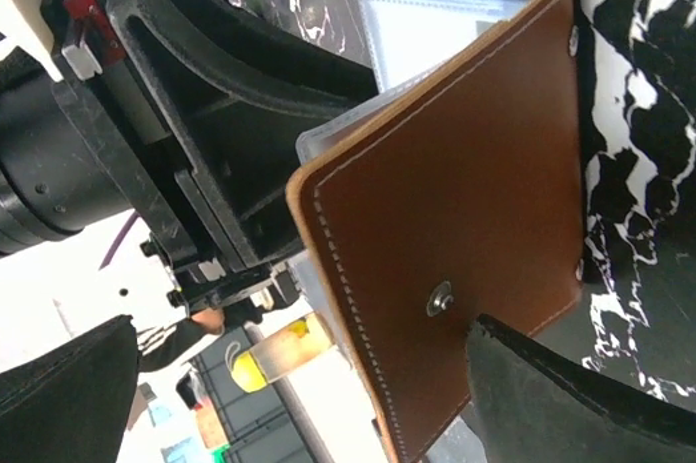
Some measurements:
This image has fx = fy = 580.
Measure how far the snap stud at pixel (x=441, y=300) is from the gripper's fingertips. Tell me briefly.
roughly 3.7 centimetres

